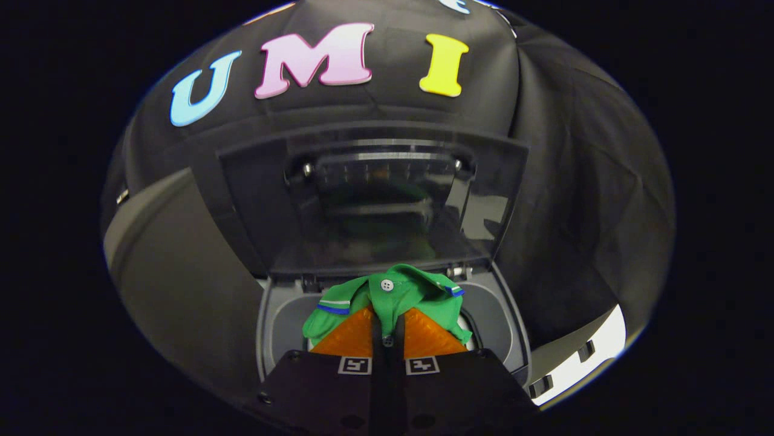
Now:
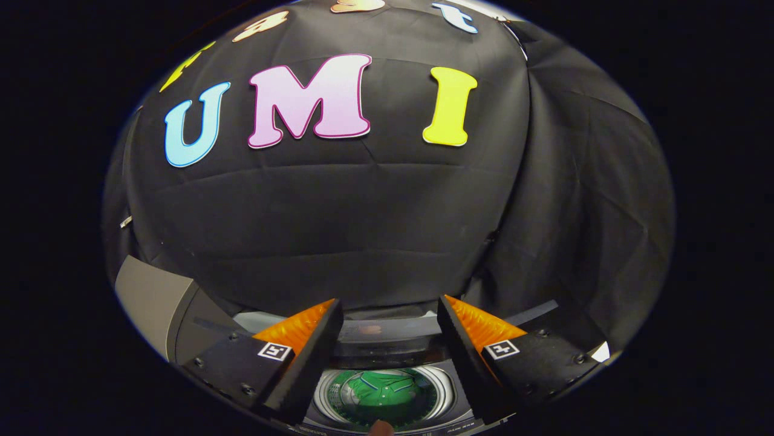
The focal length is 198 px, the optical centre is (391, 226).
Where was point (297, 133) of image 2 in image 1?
[303, 82]
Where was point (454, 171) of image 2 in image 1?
[449, 117]
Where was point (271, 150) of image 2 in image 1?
[276, 98]
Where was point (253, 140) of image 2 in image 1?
[259, 91]
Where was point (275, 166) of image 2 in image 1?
[280, 111]
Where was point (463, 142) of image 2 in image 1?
[457, 92]
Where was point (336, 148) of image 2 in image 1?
[339, 92]
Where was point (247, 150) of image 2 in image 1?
[253, 101]
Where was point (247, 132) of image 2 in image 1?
[255, 86]
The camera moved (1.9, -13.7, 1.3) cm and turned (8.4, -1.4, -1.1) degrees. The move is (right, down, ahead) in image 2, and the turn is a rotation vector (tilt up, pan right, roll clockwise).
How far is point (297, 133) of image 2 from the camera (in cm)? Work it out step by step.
Same point in image 1: (303, 82)
Lens distortion: too large to triangulate
Depth by eye ≈ 44.6 cm
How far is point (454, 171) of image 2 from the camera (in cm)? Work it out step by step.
Same point in image 1: (449, 117)
Lens distortion: too large to triangulate
Depth by eye ≈ 61.2 cm
